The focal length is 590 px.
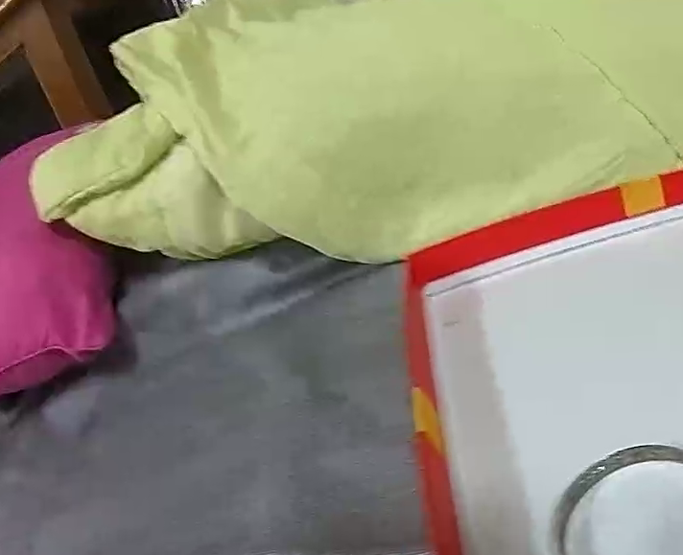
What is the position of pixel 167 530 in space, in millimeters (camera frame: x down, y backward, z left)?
(124, -280, 98)

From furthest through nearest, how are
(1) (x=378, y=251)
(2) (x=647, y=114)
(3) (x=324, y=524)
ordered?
(1) (x=378, y=251), (2) (x=647, y=114), (3) (x=324, y=524)

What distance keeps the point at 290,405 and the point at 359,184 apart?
14.1 centimetres

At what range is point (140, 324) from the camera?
499 mm

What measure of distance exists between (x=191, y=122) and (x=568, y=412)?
313 mm

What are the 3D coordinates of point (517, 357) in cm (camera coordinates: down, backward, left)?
(3.6, -26.1, -8.1)

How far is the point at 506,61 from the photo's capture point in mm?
333

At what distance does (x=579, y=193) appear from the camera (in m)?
0.333

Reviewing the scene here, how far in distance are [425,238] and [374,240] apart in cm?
3.3

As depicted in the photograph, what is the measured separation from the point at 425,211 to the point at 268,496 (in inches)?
7.89

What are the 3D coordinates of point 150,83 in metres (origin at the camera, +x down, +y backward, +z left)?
(-0.155, -0.431, 0.156)

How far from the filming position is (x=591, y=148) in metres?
0.329

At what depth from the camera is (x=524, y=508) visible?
0.629 ft

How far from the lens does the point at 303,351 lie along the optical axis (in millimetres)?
358

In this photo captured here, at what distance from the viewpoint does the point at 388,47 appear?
0.356m

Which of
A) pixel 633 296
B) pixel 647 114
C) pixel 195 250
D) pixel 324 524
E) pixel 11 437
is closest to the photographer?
pixel 324 524

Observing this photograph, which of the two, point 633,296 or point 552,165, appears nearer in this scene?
point 633,296

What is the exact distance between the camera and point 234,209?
0.405m

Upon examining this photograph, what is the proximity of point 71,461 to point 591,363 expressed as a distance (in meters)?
0.376

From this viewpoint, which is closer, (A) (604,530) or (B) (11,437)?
(A) (604,530)

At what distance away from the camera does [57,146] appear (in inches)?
17.71

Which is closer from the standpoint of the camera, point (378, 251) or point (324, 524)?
point (324, 524)

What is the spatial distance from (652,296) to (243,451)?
0.738 ft
